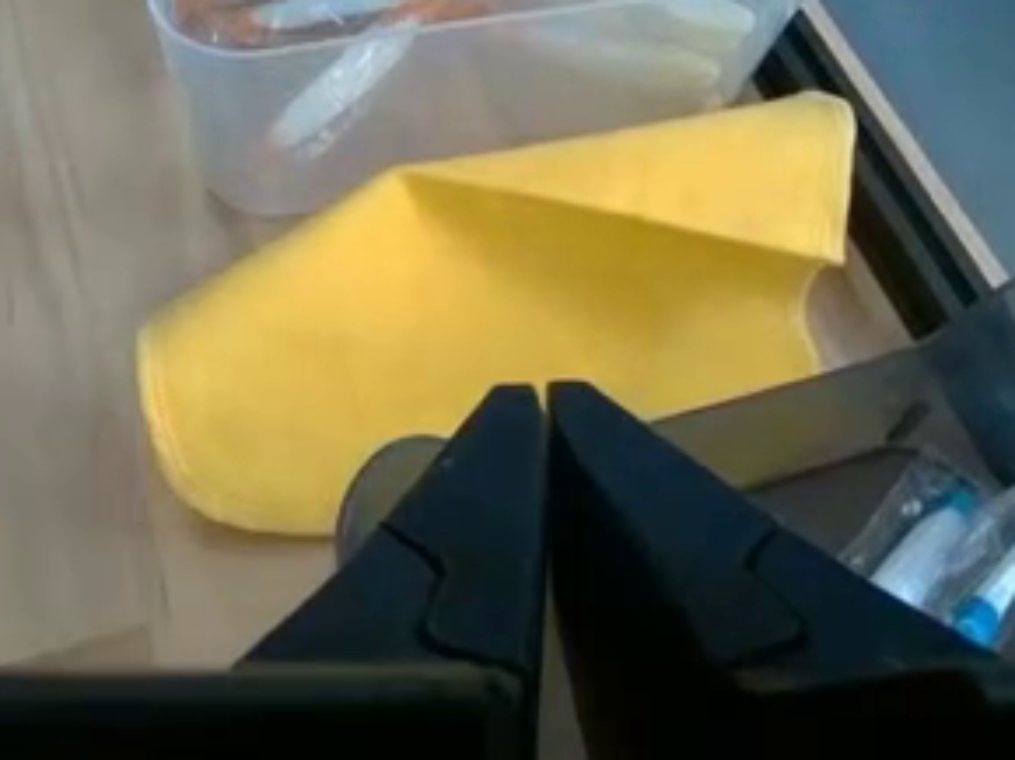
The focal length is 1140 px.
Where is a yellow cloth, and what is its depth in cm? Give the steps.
Location: (610, 257)
Opposite edges: (150, 421), (844, 191)
Apparent span = √((844 − 150)² + (421 − 191)²) = 731 px
Actual span ≈ 20.2 cm
Depth = focal length × actual span ÷ apparent span = 1140 × 20.2 ÷ 731 = 31.5 cm
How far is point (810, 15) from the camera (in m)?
0.406
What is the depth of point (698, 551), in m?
0.069
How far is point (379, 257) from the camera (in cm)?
31.2
